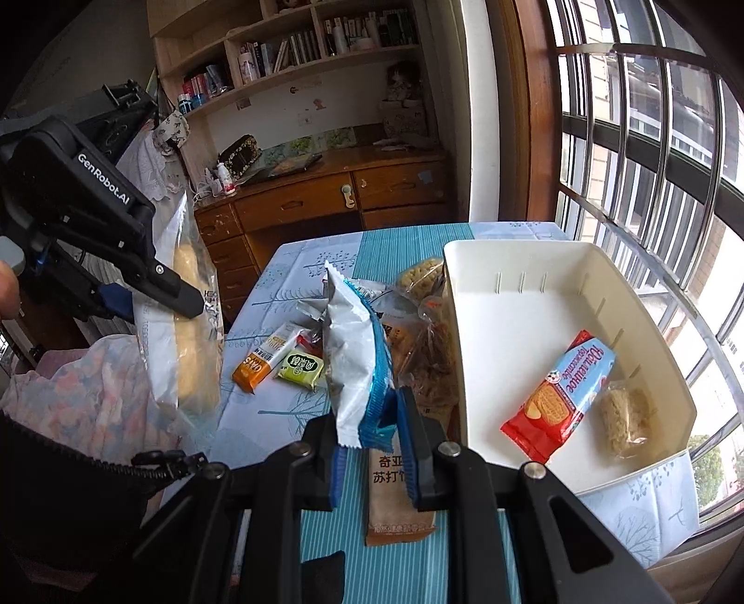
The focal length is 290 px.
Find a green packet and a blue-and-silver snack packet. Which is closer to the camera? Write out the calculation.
Green packet: at (302, 370), depth ≈ 33.8 cm
Blue-and-silver snack packet: at (353, 353), depth ≈ 10.2 cm
Depths: 10.2 < 33.8
Closer to the camera: blue-and-silver snack packet
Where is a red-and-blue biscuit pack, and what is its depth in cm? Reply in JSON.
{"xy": [558, 395], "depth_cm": 22.5}
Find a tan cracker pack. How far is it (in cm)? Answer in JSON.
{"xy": [395, 502], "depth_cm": 21.1}
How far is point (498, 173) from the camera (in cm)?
68.8
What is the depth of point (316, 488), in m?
0.068
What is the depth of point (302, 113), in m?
1.138
